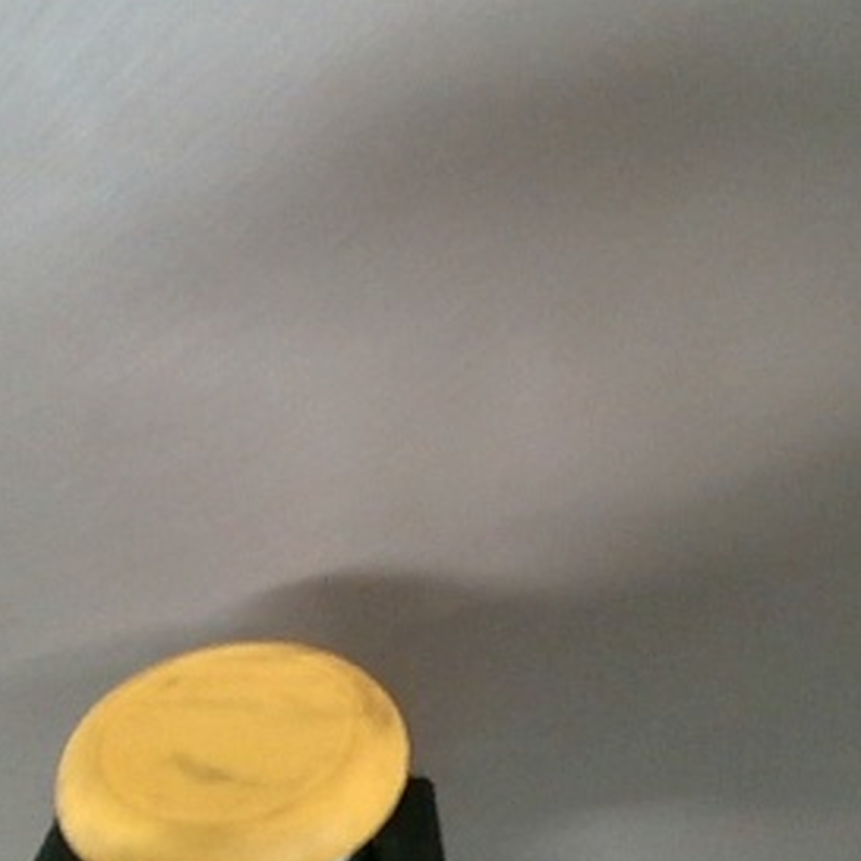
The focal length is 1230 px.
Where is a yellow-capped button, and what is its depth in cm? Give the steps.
Pixel: (231, 771)
Opposite edges: (76, 850), (386, 695)
Size in the image = sqrt((386 - 76)^2 + (850 - 695)^2) = 347 px
Actual size: about 3.9 cm
Depth = focal length * actual size / size in the image = 1230 * 3.9 / 347 = 13.8 cm
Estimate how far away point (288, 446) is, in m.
0.167
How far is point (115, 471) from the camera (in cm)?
17.2
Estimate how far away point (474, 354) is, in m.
0.160
